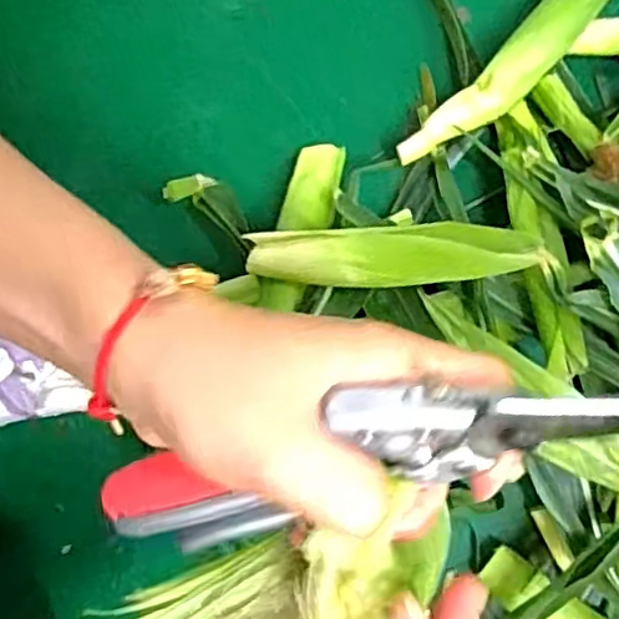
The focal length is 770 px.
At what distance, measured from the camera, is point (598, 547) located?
435 millimetres

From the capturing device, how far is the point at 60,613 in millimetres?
554

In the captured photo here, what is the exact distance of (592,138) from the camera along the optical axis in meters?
0.484

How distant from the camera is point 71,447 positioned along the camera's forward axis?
567 mm

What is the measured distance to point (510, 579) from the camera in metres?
0.485

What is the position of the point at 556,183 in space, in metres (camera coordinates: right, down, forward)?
(0.159, -0.081, 0.469)

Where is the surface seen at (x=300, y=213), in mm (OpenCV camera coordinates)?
(-3, -66, 519)

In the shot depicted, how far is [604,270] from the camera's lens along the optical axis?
0.415 meters

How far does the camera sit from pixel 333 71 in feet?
1.879

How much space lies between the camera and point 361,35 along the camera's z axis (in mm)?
569

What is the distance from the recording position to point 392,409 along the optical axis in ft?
0.752
